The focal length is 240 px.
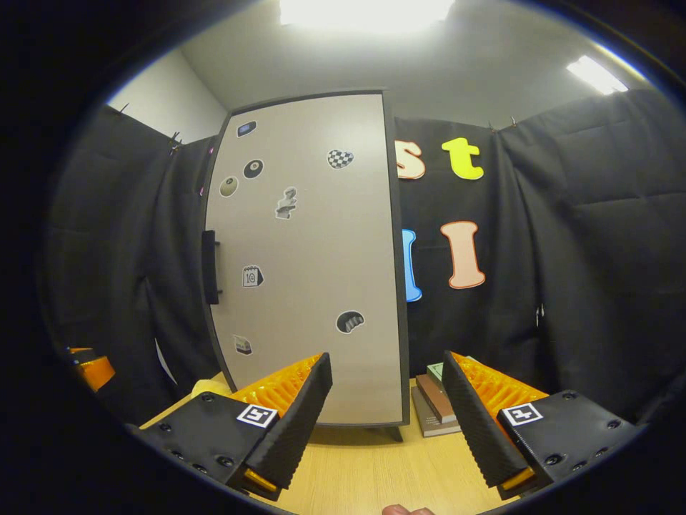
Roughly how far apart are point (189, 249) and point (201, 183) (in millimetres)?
416

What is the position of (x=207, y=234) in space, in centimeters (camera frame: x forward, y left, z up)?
(35.4, 24.4, 4.7)

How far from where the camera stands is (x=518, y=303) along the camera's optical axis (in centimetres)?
74.6

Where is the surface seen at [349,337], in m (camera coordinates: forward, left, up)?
(0.347, -0.007, -0.146)

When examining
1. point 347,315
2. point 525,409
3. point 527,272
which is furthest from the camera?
point 527,272

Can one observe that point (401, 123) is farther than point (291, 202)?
Yes

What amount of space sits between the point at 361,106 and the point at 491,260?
2.674 feet

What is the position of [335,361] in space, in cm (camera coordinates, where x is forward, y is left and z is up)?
(34.6, 1.9, -19.6)

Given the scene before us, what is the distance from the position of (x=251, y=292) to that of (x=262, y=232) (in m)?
0.115

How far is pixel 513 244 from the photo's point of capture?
30.04 inches

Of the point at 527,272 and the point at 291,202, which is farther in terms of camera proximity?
the point at 527,272

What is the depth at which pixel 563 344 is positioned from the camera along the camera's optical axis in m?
0.527

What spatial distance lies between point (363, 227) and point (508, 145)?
3.556 feet

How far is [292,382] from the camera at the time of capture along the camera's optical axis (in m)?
0.104

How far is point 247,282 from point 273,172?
0.225 m

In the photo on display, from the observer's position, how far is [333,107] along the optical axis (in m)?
0.382

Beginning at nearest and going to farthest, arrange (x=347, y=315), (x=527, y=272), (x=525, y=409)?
1. (x=525, y=409)
2. (x=347, y=315)
3. (x=527, y=272)

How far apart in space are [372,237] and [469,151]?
88.2 centimetres

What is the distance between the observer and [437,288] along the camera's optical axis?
0.835m

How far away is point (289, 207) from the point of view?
0.374 meters

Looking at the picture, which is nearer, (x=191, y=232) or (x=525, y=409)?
(x=525, y=409)

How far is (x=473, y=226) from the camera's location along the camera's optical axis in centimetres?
80.6

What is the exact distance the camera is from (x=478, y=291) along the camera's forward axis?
81.1 centimetres
